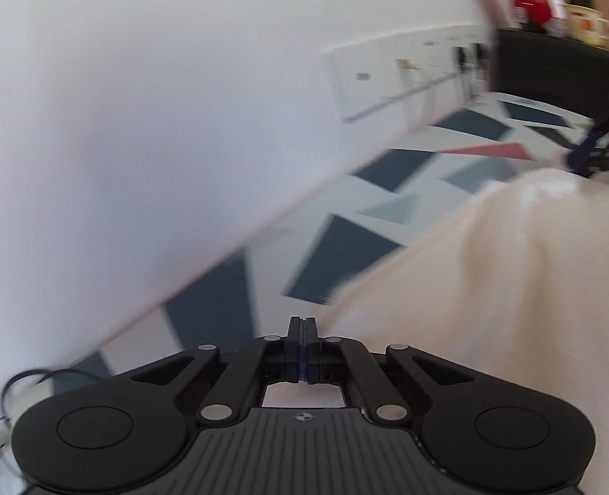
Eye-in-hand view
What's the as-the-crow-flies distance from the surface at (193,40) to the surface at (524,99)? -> 59.9 cm.
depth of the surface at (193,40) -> 22.3 cm.
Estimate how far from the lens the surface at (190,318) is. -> 26.3 cm.
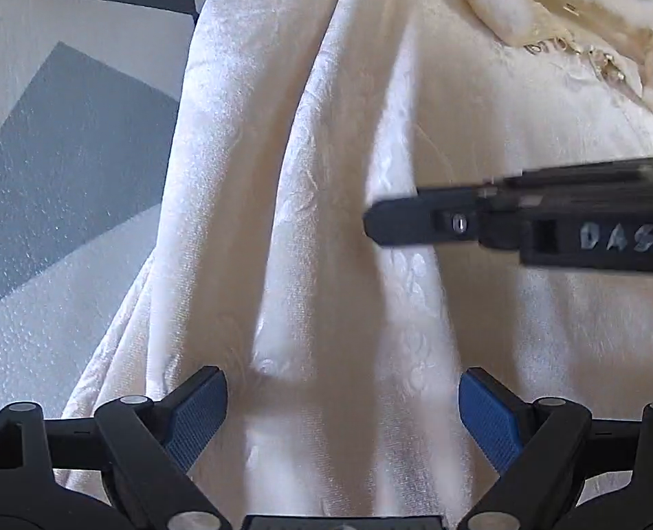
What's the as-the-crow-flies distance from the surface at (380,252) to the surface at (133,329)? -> 9.5 cm.
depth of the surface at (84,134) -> 18.8 cm.
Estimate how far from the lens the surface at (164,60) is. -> 21.5 cm.
